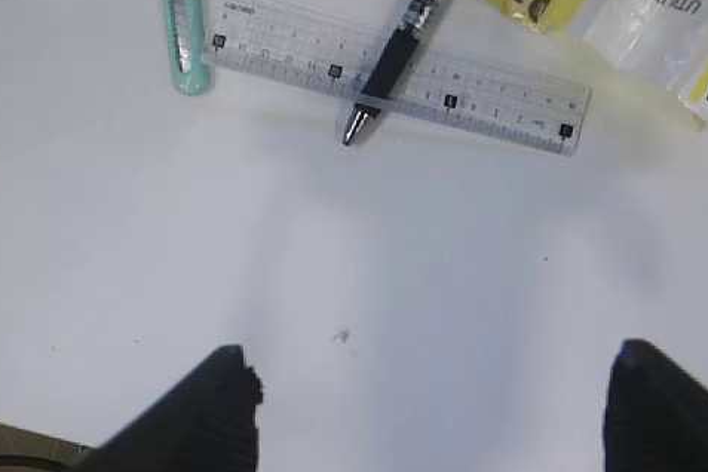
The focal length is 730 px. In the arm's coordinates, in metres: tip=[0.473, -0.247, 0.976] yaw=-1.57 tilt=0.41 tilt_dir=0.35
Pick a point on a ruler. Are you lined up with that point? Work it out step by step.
Ruler: pixel (272, 39)
Where the gripper would land: (483, 254)
Offset right in the image ≈ -0.088 m
Offset up in the image ≈ 0.091 m
Image right, in the arm's axes = (cos(yaw), sin(yaw)) = (cos(-1.57), sin(-1.57)) = (0.001, -1.000)
Image up, in the arm's axes = (-sin(yaw), cos(yaw)) = (1.000, 0.001)
Move = offset right × image right + offset up × image up = -0.088 × (0.001, -1.000) + 0.091 × (1.000, 0.001) = (0.091, 0.088) m
Target = tip + move = (0.473, -0.247) + (0.091, 0.088) = (0.564, -0.159) m
Distance to move = √(0.091² + 0.088²) = 0.127 m
Lined up (within 0.02 m)? 0.127 ≥ 0.02, so no
